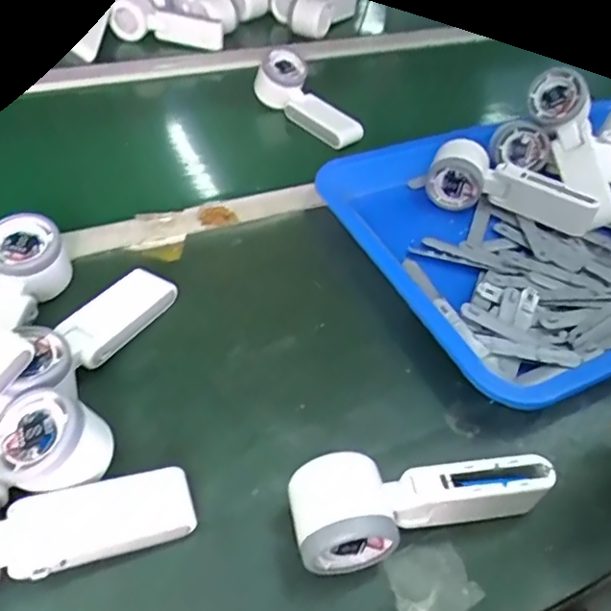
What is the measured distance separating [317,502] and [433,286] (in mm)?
252

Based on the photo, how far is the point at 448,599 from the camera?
0.345m

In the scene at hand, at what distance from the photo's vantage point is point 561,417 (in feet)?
1.421

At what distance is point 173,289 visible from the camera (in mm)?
488

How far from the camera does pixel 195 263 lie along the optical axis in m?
0.533

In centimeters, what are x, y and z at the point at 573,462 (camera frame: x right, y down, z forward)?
(19.3, 11.3, 41.0)

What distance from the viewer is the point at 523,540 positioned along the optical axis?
374 millimetres

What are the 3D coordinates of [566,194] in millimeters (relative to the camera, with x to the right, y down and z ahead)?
(248, -105, 540)

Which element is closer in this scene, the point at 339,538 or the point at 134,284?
the point at 339,538

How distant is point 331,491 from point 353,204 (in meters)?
0.314

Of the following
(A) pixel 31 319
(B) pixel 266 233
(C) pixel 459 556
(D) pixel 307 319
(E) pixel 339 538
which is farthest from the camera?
(B) pixel 266 233

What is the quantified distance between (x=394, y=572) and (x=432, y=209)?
0.372 meters

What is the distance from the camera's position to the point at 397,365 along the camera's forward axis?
1.524 feet

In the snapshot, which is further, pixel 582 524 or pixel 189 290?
pixel 189 290

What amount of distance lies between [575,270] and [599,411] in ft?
0.472

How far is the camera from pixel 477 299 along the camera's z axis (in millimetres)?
500

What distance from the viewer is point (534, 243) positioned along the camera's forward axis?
56.3 cm

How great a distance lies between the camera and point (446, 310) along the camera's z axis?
18.47 inches

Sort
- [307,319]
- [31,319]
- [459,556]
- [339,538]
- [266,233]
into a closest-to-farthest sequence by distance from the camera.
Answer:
[339,538], [459,556], [31,319], [307,319], [266,233]

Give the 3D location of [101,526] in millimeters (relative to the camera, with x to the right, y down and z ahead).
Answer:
(-123, 133, 342)

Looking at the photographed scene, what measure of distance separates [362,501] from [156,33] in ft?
2.675

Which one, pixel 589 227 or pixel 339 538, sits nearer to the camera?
pixel 339 538

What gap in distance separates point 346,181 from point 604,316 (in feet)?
0.913
